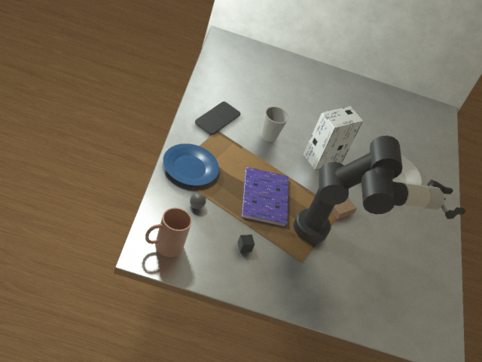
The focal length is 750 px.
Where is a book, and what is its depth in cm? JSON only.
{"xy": [265, 197], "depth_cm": 205.6}
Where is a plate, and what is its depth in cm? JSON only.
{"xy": [190, 164], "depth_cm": 208.3}
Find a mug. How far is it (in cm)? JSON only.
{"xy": [169, 237], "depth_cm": 180.5}
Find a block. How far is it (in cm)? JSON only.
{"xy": [245, 243], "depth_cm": 191.0}
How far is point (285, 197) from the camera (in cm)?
207.5
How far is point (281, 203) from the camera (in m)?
2.06
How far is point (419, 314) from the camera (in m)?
1.94
